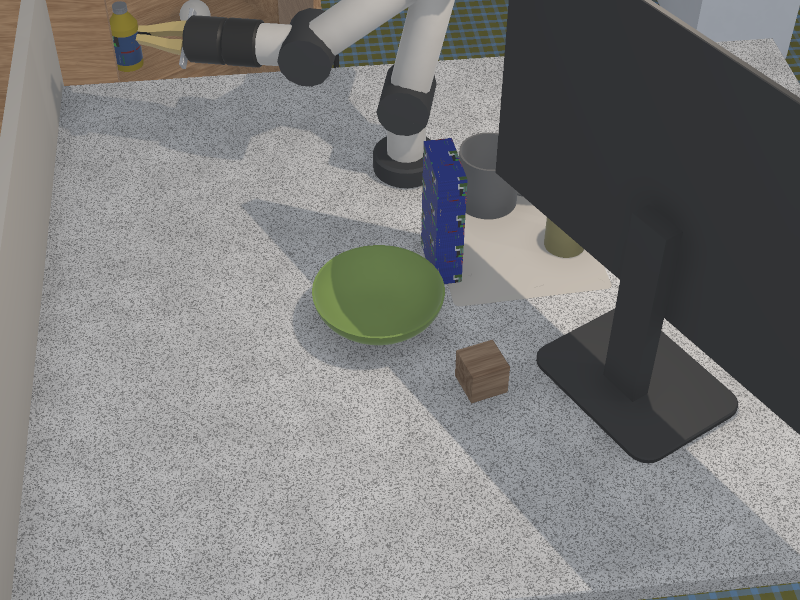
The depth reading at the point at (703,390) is 1.59 m.
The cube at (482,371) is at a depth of 1.56 m.
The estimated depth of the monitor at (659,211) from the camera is 1.42 m.
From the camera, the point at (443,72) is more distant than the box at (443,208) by 0.45 m.
